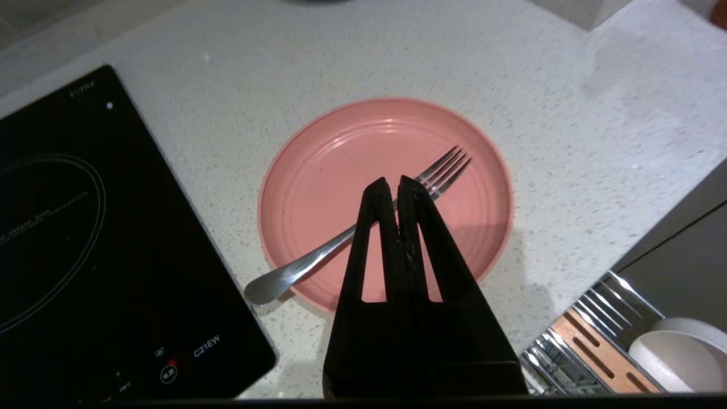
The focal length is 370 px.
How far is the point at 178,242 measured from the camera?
327mm

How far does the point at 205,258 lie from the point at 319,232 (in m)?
0.100

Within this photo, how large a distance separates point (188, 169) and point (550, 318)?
35.0 cm

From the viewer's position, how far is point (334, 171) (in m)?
0.339

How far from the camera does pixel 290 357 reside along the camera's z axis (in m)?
0.270

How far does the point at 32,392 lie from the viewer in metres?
0.278

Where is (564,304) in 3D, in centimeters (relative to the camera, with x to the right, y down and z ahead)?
(14.2, 6.7, 25.9)

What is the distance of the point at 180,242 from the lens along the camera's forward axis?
326 millimetres

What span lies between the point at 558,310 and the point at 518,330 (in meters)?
0.032

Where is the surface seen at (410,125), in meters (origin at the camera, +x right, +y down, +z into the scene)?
(0.043, -0.077, 0.340)

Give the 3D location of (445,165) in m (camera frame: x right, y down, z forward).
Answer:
(0.070, -0.038, 0.319)

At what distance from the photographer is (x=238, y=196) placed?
1.146 ft

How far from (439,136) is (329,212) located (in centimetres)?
11.8

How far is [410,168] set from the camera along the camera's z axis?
1.069 feet

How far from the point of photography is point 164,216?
0.343 m

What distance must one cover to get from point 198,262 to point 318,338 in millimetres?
125

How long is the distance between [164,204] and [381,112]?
0.224 metres

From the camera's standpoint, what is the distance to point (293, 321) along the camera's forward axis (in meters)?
0.282
